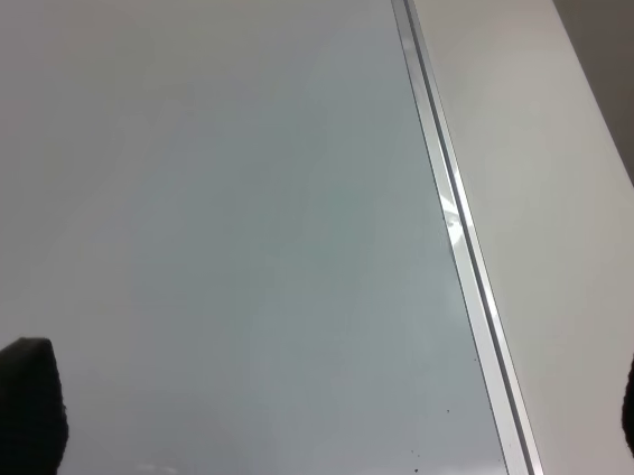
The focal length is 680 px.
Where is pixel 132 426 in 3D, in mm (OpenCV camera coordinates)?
(-95, 98, 360)

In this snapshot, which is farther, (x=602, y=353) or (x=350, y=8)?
(x=350, y=8)

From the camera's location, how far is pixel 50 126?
0.487 metres

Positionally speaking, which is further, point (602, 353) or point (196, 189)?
point (196, 189)

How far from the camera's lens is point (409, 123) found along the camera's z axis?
0.491 metres

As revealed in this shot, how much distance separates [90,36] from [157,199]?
0.597ft

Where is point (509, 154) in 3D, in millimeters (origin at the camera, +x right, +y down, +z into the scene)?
(133, -58, 470)

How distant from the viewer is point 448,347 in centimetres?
38.9

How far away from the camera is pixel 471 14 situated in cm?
55.8

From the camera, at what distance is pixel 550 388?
373 millimetres

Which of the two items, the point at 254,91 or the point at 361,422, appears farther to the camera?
the point at 254,91

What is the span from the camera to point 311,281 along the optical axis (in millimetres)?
413

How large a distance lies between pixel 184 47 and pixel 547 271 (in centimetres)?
32.3

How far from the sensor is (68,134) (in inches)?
18.97

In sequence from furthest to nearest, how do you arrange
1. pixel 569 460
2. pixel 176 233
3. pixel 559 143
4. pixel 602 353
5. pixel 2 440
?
pixel 559 143 > pixel 176 233 > pixel 602 353 > pixel 569 460 > pixel 2 440

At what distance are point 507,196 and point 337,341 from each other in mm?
155

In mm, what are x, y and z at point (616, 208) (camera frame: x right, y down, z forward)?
(195, -19, 443)

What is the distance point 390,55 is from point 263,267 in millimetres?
218

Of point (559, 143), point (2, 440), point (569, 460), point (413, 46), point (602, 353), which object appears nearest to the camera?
point (2, 440)

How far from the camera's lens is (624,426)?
0.407 feet

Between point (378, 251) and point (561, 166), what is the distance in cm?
14.5

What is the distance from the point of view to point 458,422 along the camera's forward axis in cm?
36.3

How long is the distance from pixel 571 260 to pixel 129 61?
0.354 metres
